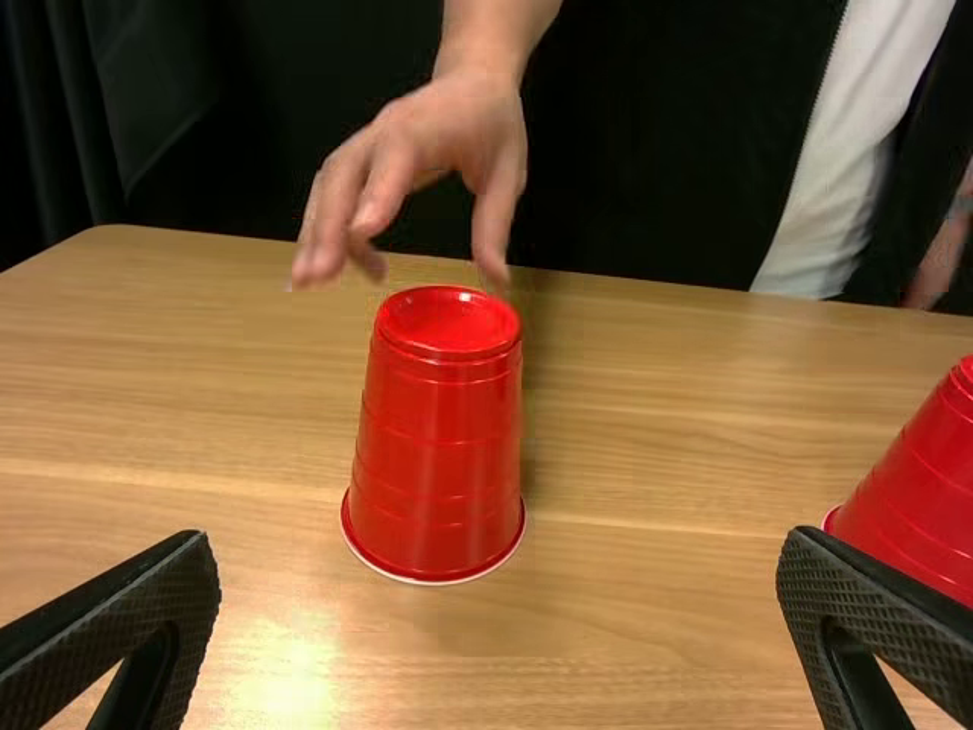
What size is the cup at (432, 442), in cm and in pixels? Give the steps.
Actual size ≈ 13.3 cm
Opposite edges: (432, 286), (432, 583)
Size in the image = 583 − 286 = 297 px
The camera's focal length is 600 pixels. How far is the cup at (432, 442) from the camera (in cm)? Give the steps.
Depth = focal length × actual size ÷ size in the image = 600 × 13.3 ÷ 297 = 26.9 cm
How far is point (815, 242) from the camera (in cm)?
64.1
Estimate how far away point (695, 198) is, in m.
0.62
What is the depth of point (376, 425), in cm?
25.1
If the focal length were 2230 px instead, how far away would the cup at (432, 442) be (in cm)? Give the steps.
Depth = focal length × actual size ÷ size in the image = 2230 × 13.3 ÷ 297 = 99.9 cm
